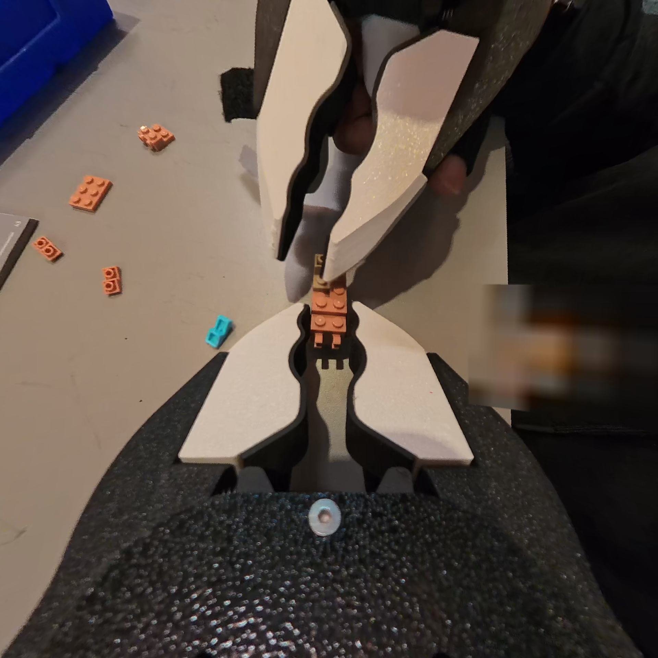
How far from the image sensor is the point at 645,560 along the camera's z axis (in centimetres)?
12.9

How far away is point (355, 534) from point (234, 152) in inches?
8.97

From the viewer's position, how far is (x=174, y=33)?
9.06 inches

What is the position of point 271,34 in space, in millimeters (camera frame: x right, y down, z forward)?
(-22, -110, 103)

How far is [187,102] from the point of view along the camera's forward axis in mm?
207

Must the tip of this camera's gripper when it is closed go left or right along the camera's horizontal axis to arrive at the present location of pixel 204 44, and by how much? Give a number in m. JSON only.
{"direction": "left", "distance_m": 0.102}

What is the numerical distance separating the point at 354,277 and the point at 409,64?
9.4 cm

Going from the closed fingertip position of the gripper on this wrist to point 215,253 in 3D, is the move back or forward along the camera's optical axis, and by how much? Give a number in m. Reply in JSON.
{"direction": "forward", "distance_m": 0.028}

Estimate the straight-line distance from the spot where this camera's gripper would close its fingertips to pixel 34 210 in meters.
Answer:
0.203

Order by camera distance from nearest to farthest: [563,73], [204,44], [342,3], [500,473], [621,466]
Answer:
1. [500,473]
2. [342,3]
3. [621,466]
4. [563,73]
5. [204,44]

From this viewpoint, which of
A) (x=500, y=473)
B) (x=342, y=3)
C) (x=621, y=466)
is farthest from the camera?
(x=621, y=466)

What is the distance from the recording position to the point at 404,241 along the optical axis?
0.571ft

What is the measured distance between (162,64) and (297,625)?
0.335 meters

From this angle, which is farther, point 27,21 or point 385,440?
point 27,21

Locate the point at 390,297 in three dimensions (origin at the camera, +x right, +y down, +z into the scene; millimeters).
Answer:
(36, -18, 163)

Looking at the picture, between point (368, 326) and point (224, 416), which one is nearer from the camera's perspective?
point (224, 416)

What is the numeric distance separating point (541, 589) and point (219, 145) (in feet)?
0.833

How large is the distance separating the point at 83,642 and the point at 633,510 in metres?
0.211

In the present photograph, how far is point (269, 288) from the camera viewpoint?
0.164 meters

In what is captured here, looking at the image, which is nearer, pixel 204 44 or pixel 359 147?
pixel 359 147

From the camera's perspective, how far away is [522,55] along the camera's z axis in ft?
0.281

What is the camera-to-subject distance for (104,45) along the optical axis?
0.225 metres

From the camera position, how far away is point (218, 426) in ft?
0.226

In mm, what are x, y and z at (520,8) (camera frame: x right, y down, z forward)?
(58, -97, 83)

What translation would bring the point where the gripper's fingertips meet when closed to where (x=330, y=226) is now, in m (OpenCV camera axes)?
(0.002, -0.055, 0.034)

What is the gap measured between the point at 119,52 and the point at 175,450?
1.069ft

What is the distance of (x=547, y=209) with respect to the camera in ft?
0.678
